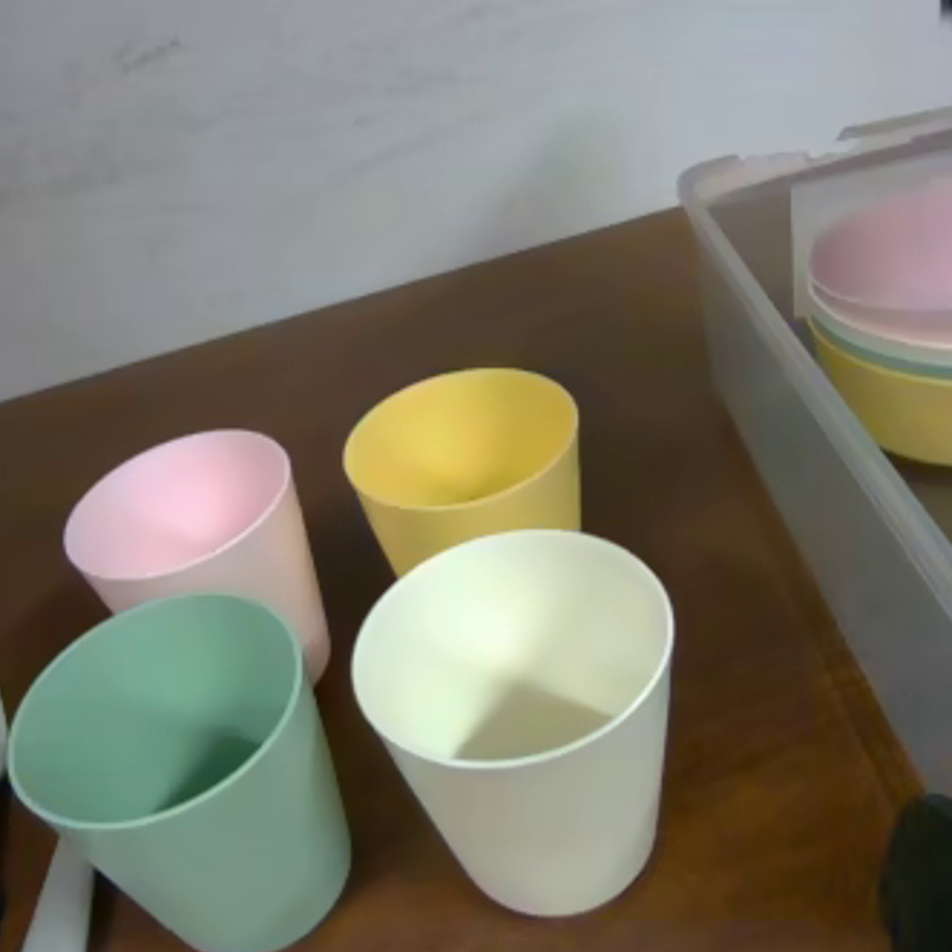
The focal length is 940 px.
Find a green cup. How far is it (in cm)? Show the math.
Location: (174, 775)
Opposite edges: (76, 644), (343, 880)
Apparent size = sqrt((343 - 76)^2 + (880 - 644)^2) = 356 px
Actual size ≈ 10.0 cm
Depth = focal length * actual size / apparent size = 940 * 10.0 / 356 = 26.4 cm
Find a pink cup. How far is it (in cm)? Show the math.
Location: (188, 527)
Opposite edges: (94, 489), (311, 565)
Apparent size = sqrt((311 - 94)^2 + (565 - 489)^2) = 230 px
Actual size ≈ 7.9 cm
Depth = focal length * actual size / apparent size = 940 * 7.9 / 230 = 32.3 cm
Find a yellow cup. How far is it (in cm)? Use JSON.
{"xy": [461, 455], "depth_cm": 33.7}
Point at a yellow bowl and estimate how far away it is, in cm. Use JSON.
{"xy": [941, 421], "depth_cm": 33.1}
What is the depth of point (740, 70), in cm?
57.1
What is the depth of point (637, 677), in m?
0.25
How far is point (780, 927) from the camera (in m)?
0.24
